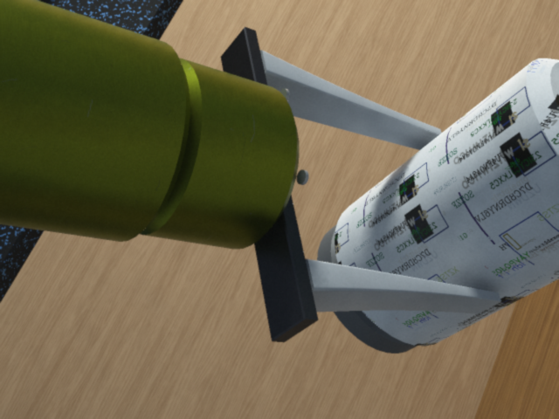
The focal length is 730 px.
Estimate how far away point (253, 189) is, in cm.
22.5
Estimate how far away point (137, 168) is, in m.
0.200
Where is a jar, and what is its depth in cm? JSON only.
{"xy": [463, 213], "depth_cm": 28.4}
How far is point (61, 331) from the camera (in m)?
1.388
